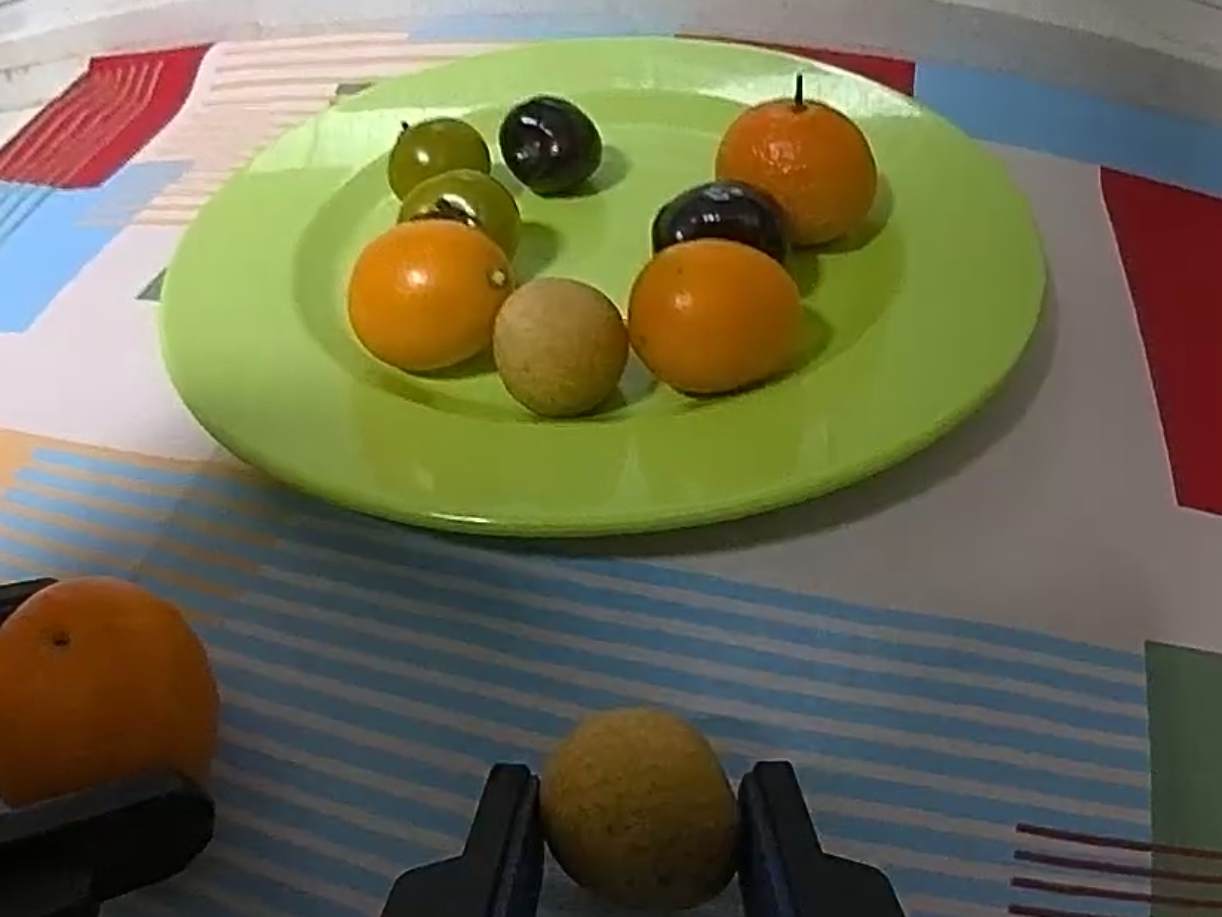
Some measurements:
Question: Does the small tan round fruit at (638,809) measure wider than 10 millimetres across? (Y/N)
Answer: Y

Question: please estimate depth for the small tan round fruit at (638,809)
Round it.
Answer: about 11 centimetres

